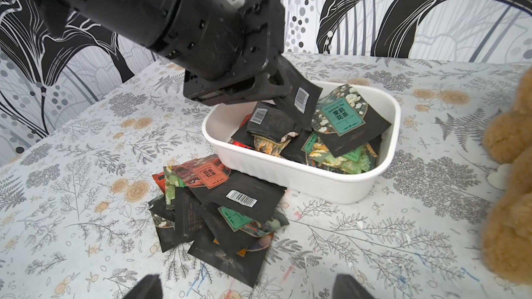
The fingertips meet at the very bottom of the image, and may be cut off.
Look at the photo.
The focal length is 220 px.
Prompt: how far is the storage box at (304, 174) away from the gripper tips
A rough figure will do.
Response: 17 cm

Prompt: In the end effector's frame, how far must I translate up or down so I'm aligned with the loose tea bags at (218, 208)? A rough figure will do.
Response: 8 cm down

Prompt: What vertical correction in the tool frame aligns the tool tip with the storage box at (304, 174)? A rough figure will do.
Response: 4 cm down

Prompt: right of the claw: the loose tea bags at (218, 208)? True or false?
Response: false

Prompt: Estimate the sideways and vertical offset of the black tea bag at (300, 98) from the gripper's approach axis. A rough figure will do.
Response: 6 cm to the right, 4 cm up

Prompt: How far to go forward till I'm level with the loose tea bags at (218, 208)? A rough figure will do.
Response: 15 cm

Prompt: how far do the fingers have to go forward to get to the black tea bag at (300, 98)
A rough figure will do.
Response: 18 cm

